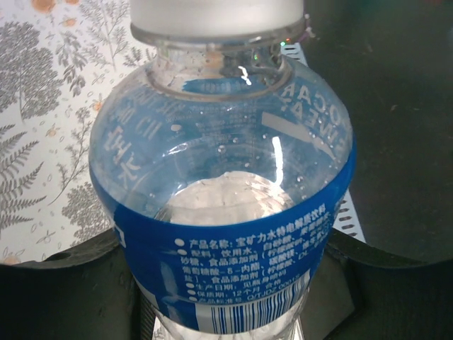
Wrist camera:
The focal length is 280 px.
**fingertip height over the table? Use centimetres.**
19.7 cm

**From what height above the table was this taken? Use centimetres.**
34.4 cm

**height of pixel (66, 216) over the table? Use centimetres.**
0.0 cm

